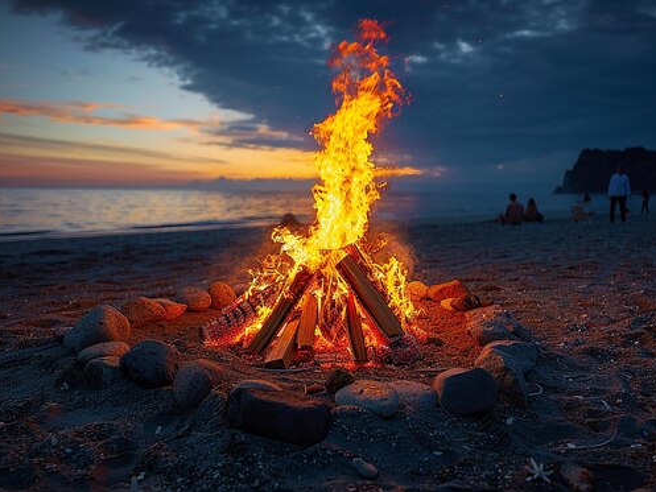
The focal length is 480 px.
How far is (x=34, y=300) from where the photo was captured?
901cm

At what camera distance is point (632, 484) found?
3.14 meters

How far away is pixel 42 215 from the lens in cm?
3345

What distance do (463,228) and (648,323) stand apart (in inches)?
723

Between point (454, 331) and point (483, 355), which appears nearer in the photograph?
point (483, 355)

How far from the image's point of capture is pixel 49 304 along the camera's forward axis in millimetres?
8573

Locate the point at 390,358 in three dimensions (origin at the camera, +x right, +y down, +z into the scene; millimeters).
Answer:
(689, 1246, 5308)

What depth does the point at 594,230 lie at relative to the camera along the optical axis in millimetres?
20015

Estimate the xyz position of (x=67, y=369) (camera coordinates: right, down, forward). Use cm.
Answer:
(-267, 127, 489)

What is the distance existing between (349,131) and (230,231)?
742 inches

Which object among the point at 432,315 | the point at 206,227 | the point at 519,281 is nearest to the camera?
the point at 432,315

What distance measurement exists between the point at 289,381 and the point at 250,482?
1.64m

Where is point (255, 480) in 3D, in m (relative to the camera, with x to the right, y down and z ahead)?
(-0.48, 1.54, 3.13)

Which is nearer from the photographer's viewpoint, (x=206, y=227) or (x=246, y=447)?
(x=246, y=447)

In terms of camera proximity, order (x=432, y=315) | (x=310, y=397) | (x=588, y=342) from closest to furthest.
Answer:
(x=310, y=397)
(x=588, y=342)
(x=432, y=315)

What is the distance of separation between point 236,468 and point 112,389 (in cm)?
196

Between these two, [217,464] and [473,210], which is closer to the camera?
[217,464]

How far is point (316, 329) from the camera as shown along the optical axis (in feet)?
19.1

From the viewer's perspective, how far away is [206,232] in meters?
24.1

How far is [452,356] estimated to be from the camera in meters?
5.49

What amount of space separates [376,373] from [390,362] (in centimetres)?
34

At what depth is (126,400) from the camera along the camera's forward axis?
4.42 meters

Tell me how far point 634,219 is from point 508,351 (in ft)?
79.1
